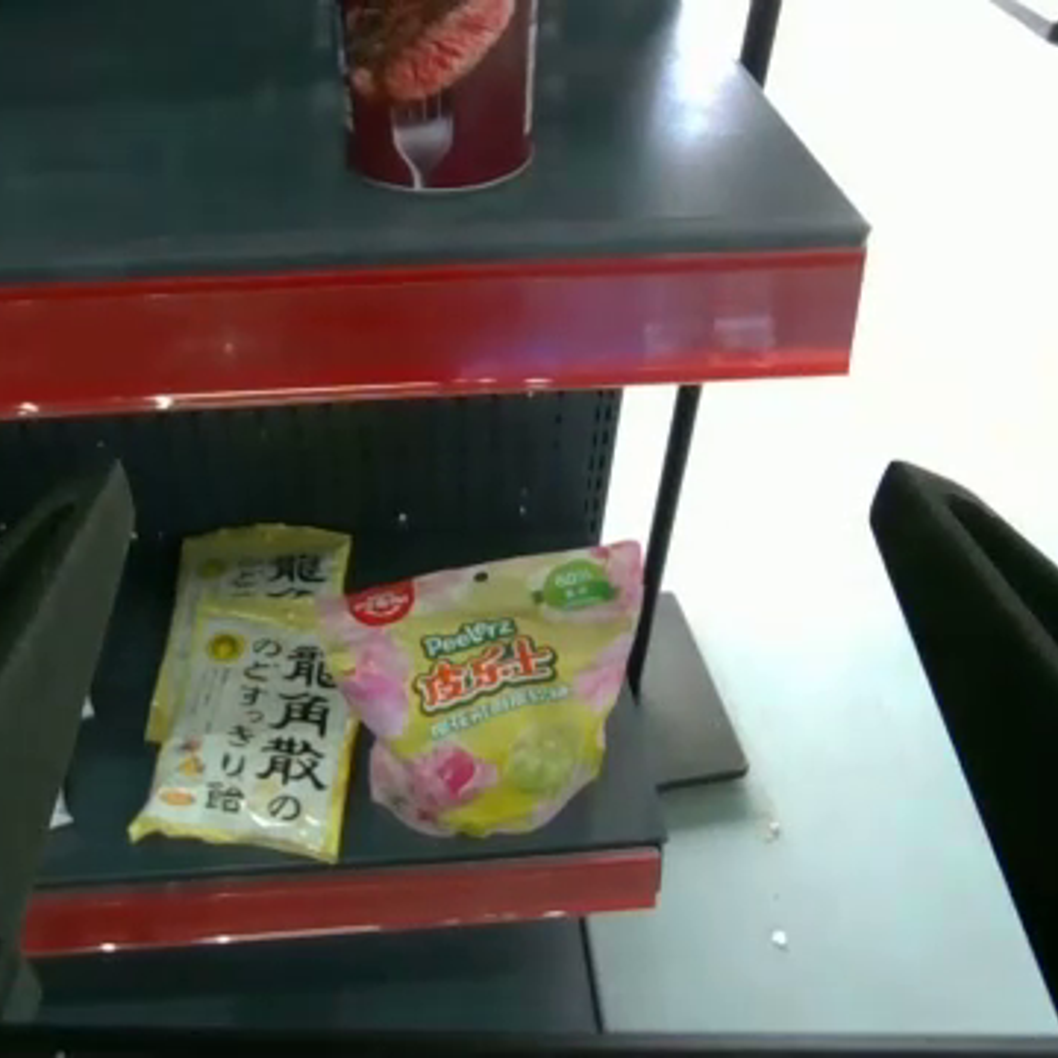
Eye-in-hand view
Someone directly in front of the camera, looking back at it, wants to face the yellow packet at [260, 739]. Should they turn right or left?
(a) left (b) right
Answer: b
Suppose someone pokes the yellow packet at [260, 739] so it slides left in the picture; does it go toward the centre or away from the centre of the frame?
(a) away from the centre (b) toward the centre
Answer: a
